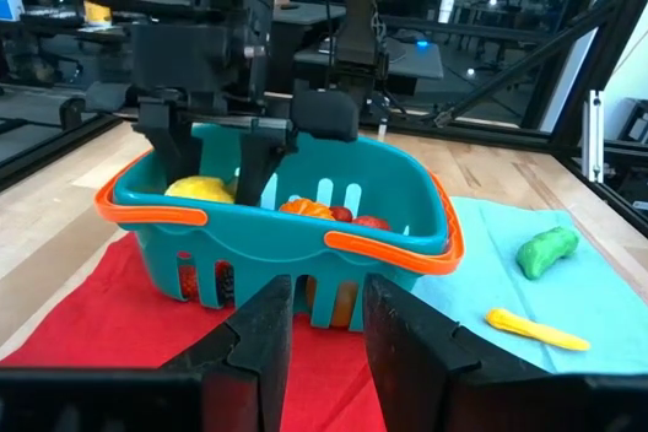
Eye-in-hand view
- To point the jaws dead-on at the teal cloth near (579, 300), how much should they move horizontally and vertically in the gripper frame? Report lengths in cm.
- Right: 24 cm / down: 13 cm
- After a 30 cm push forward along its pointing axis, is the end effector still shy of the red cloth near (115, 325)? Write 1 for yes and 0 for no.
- 0
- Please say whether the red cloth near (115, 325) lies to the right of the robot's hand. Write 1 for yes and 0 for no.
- 0
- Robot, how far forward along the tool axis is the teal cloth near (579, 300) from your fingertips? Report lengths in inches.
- About 8 in
